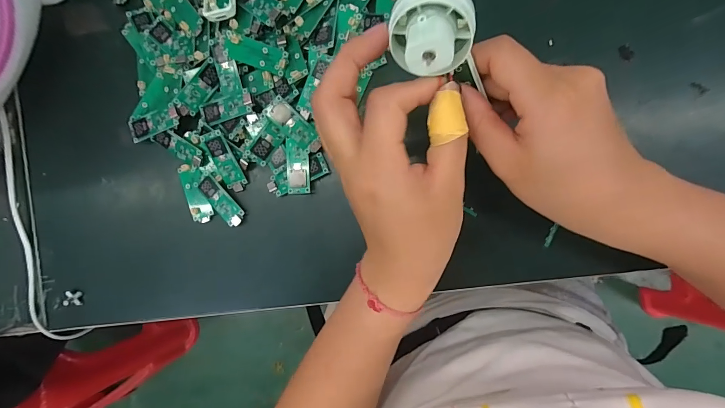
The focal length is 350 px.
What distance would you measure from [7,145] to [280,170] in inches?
9.76

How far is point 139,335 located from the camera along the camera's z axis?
2.981 feet

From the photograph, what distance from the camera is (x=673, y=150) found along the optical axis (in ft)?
0.872

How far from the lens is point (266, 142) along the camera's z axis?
28.3 cm

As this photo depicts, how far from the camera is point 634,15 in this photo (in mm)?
259

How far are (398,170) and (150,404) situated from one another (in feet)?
4.624

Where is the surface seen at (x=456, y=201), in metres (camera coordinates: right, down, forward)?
(0.050, -0.001, 0.190)

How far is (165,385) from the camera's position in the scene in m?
1.184

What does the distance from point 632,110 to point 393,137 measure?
0.709 feet

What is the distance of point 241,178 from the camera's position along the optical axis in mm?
295

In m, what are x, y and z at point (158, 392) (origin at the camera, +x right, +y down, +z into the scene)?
(-0.676, 0.624, 1.174)

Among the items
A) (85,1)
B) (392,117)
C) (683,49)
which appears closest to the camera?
(392,117)

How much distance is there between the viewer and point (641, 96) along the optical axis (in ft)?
0.866

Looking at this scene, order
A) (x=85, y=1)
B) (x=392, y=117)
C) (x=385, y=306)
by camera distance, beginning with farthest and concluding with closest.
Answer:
(x=85, y=1), (x=385, y=306), (x=392, y=117)

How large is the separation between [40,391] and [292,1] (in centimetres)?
85.9

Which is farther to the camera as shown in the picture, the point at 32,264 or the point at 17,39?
the point at 32,264

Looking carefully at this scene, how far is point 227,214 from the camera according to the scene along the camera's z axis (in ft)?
0.981

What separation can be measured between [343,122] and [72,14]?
0.987ft

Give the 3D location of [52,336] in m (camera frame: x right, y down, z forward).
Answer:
(-0.285, 0.121, 0.326)

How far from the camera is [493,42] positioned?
17.6cm

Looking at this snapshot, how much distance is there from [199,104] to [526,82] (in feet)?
0.815

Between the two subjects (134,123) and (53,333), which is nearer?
(134,123)

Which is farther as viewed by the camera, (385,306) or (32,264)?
(32,264)
